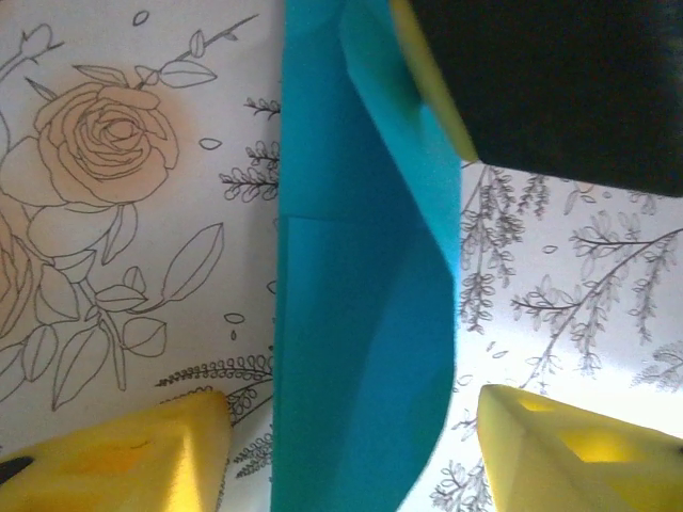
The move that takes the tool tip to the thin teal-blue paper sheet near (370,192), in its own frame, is 0.5 cm to the right, 4.1 cm up and 3.2 cm forward.
